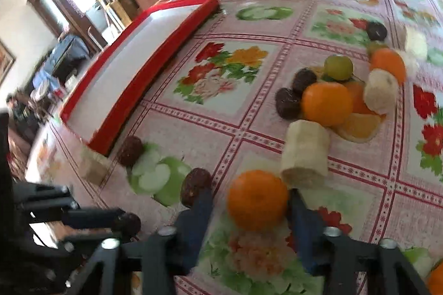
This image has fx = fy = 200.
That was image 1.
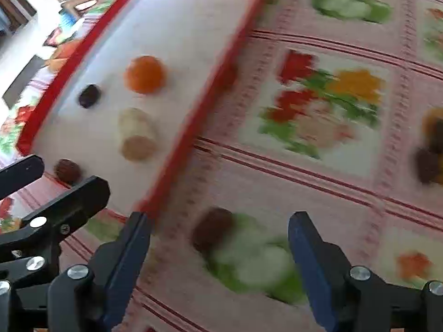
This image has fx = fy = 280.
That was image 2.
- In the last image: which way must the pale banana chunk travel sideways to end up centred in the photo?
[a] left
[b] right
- b
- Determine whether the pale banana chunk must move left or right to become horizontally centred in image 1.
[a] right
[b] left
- b
